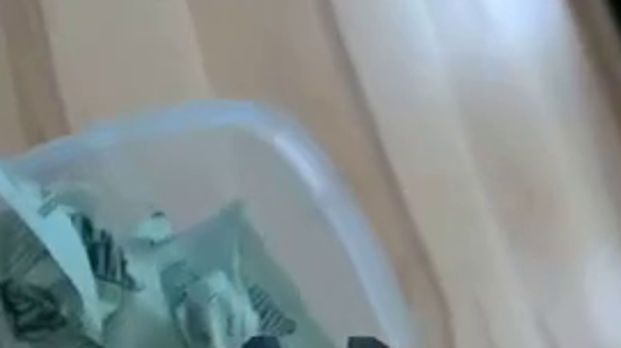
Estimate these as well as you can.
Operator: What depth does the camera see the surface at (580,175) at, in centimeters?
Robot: 27.7 centimeters, roughly.
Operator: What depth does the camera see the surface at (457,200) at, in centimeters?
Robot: 24.6 centimeters, roughly.
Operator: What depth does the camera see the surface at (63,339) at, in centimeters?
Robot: 12.6 centimeters, roughly.
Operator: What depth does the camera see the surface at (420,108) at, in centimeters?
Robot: 25.3 centimeters, roughly.
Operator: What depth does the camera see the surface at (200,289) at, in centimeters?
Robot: 13.8 centimeters, roughly.
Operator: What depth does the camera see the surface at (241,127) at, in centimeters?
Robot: 15.3 centimeters, roughly.
